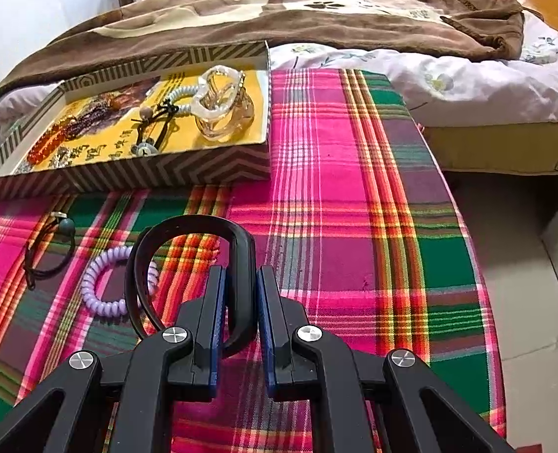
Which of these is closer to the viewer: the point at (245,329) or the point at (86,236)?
the point at (245,329)
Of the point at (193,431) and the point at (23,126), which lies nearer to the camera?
the point at (193,431)
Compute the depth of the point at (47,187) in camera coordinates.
8.6 in
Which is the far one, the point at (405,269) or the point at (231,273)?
the point at (405,269)
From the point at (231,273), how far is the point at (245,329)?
0.9 in
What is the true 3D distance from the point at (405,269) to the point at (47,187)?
11.7 in
